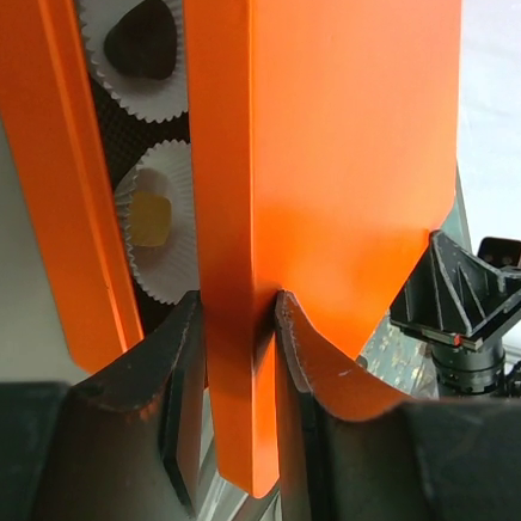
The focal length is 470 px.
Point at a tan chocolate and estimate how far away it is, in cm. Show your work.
Pixel: (152, 219)
Edge pixels: (150, 191), (150, 247)
Size in pixels = 247 - 191 = 56 px
True size: about 2.7 cm
Distance from the camera = focal length * true size / size in pixels = 470 * 2.7 / 56 = 22.7 cm
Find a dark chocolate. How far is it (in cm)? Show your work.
Pixel: (142, 42)
Edge pixels: (141, 2), (141, 78)
Size in pixels = 78 - 2 = 76 px
True size: about 3.2 cm
Distance from the camera = focal length * true size / size in pixels = 470 * 3.2 / 76 = 19.8 cm
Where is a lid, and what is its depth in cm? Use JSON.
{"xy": [337, 123], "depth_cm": 15.8}
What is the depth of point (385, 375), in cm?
54.5
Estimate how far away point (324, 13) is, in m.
0.139
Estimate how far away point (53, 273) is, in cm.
20.1
